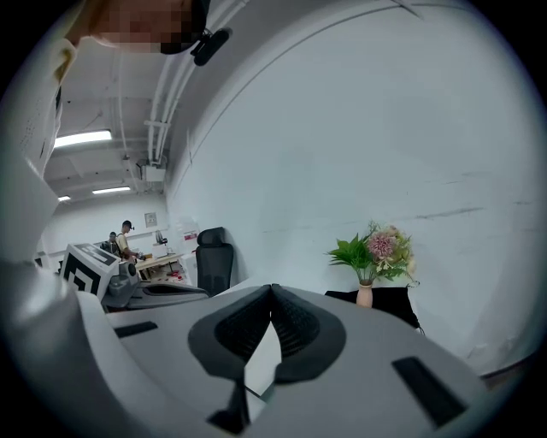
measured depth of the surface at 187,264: 141.3 cm
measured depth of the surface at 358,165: 39.8 cm
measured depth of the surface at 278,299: 9.0 cm
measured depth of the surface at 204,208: 131.3 cm
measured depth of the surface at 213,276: 102.5 cm
